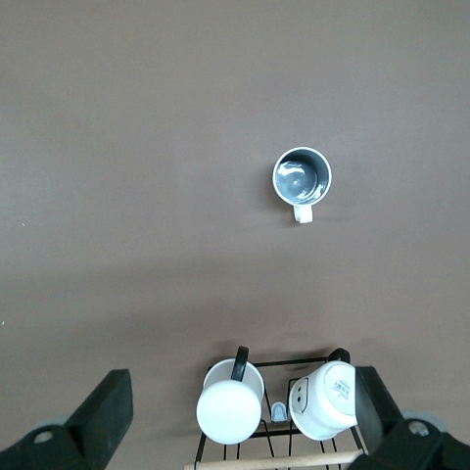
Input: width of the cup seen at (230,400)?
Output: roughly 8.2 centimeters
